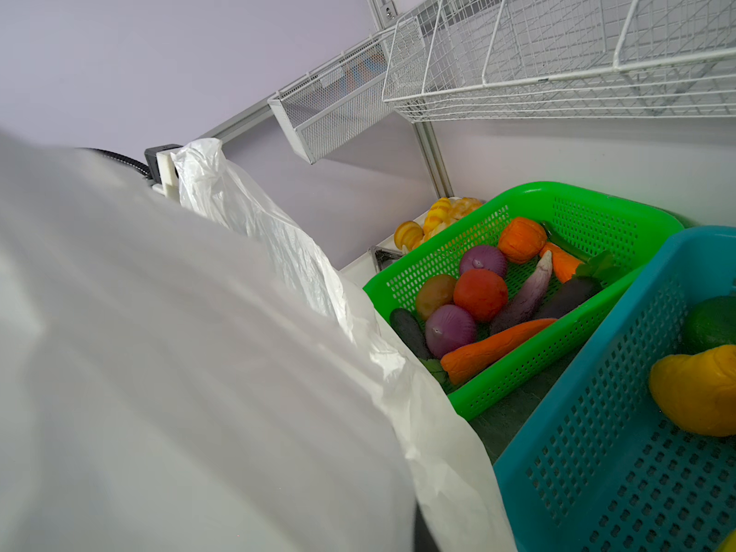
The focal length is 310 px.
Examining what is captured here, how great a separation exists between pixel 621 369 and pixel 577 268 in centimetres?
14.1

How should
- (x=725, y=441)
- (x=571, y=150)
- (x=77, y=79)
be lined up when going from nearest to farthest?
1. (x=725, y=441)
2. (x=571, y=150)
3. (x=77, y=79)

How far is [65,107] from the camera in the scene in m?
0.50

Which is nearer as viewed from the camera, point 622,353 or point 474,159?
point 622,353

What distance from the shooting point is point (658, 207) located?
37.2cm

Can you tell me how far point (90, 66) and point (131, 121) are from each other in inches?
3.28

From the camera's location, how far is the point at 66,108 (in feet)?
1.64

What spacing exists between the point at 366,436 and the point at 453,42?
0.58 metres

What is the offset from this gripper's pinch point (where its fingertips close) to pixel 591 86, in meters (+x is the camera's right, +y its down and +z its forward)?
(0.152, -0.169, 0.109)

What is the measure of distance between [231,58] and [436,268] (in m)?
0.51

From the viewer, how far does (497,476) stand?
9.49 inches

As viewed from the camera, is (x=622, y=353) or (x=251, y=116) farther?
(x=251, y=116)

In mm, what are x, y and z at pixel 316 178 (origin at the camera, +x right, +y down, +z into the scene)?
(-113, -203, 681)

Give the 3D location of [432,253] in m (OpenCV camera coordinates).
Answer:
(0.111, -0.036, 0.527)

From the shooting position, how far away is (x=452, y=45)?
0.49 meters

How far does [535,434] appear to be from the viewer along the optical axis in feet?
0.81

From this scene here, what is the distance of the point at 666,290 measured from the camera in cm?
30.3

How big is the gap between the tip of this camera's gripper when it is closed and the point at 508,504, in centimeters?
20.8

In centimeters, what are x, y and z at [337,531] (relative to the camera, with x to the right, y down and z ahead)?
(-0.6, 4.7, 6.2)

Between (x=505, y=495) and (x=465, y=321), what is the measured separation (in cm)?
20.9

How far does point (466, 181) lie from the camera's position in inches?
28.11

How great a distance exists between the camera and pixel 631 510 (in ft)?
0.88

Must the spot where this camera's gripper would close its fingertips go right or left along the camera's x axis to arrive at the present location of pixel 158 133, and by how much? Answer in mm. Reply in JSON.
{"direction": "left", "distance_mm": 377}

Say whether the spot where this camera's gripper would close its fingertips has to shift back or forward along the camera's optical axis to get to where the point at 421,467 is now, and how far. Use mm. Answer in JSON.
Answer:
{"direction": "back", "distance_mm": 28}

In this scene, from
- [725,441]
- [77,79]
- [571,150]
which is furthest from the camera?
[77,79]

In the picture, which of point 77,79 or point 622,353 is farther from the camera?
point 77,79

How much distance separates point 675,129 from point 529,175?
22.0cm
